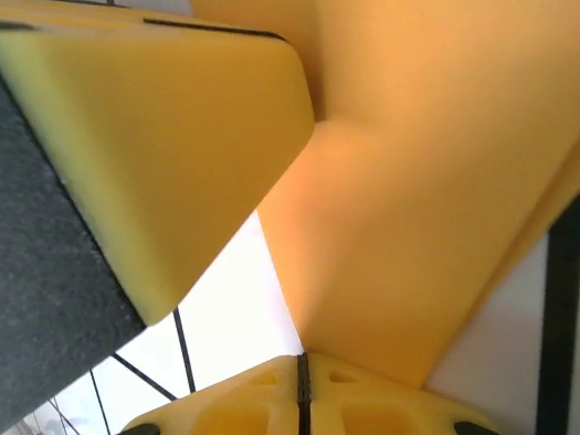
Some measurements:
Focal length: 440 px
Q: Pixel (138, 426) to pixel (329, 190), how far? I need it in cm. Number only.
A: 4.7
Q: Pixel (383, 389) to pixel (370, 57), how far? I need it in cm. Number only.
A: 5.4
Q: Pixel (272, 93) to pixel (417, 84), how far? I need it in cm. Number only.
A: 2.0
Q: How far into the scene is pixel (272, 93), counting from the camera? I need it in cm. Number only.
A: 6.1
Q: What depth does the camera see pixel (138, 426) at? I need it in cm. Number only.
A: 6.3
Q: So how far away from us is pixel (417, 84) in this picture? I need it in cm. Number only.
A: 5.8
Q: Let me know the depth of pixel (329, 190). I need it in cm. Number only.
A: 7.4
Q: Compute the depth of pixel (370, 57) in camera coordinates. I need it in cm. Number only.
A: 6.2
